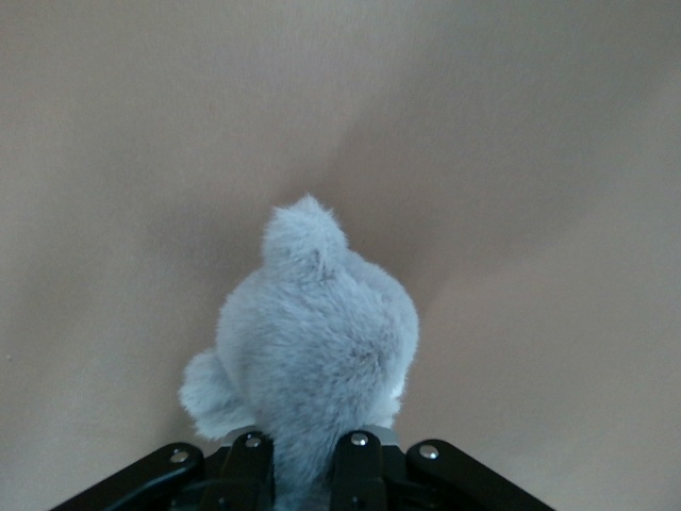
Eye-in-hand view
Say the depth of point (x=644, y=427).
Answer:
about 23.5 centimeters
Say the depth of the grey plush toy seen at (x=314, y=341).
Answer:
about 11.5 centimeters
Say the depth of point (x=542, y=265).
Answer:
about 19.9 centimeters
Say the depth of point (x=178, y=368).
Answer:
about 20.4 centimeters
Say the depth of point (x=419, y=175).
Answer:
about 18.1 centimeters
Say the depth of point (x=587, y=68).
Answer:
about 17.0 centimeters
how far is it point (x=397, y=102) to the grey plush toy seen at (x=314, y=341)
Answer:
about 10.8 centimeters
